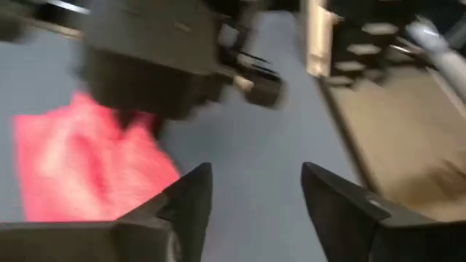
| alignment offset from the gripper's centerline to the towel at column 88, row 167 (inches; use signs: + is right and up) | [-5.2, -1.5] |
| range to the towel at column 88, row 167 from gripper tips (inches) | 6.3 |
